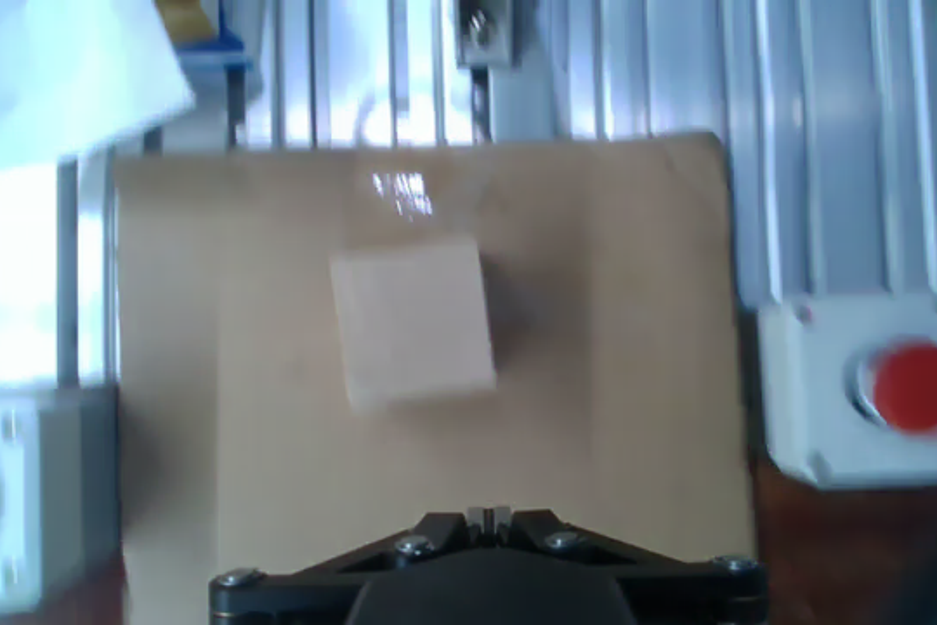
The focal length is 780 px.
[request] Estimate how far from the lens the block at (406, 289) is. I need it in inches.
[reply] 12.1
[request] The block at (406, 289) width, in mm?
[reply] 57
